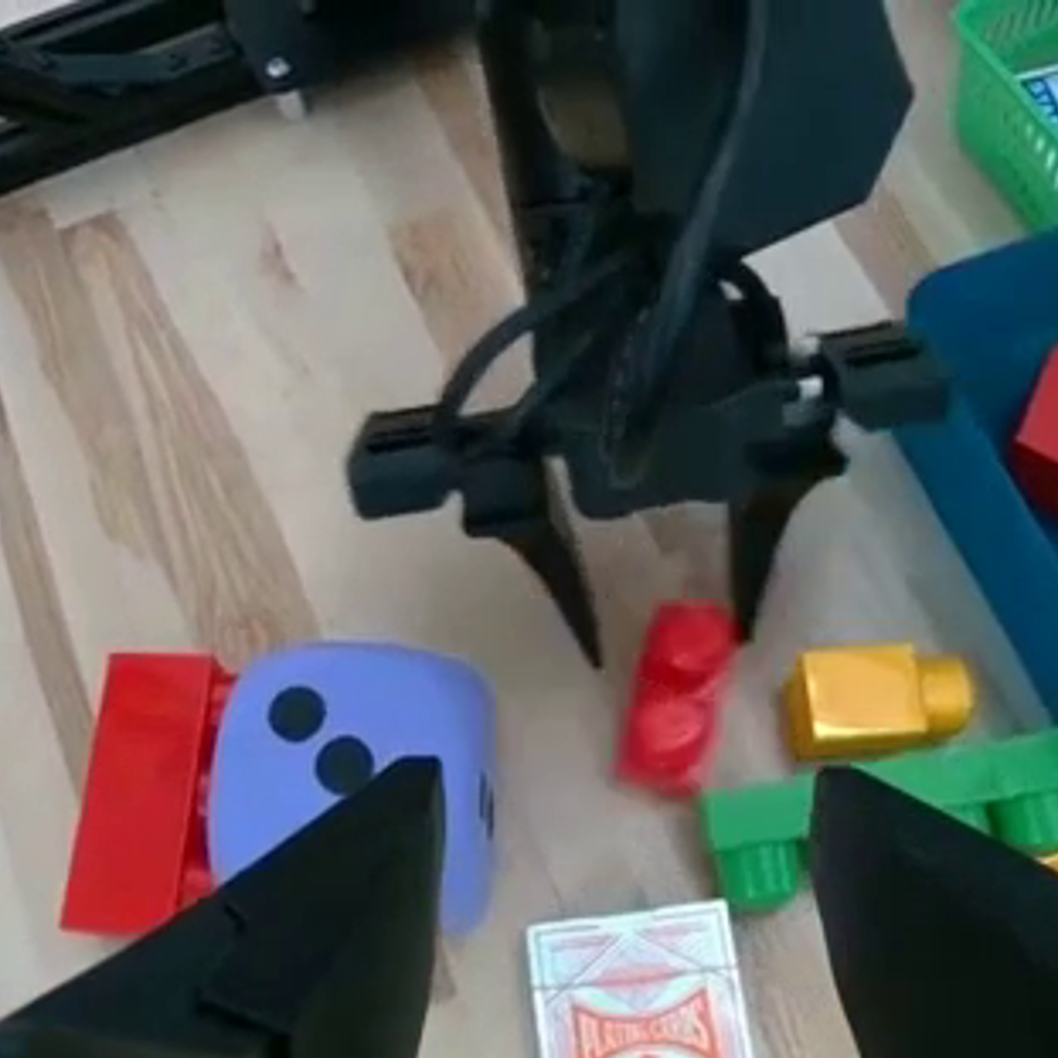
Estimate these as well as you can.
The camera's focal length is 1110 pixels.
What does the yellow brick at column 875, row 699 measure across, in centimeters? around 3 centimeters
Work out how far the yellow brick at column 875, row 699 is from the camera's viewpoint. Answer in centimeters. around 37 centimeters
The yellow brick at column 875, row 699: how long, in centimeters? around 6 centimeters
